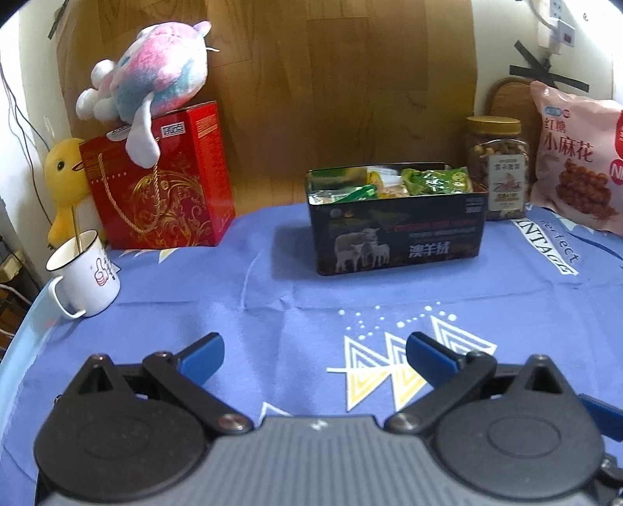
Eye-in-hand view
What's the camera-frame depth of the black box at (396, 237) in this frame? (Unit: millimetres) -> That's 295 millimetres.
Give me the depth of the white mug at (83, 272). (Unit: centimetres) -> 26.3 centimetres or so.
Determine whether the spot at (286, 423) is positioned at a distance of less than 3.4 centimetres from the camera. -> no
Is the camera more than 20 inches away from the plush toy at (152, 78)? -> no
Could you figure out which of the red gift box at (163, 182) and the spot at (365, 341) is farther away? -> It would be the red gift box at (163, 182).
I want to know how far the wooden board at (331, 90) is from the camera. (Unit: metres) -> About 0.375 metres from the camera.
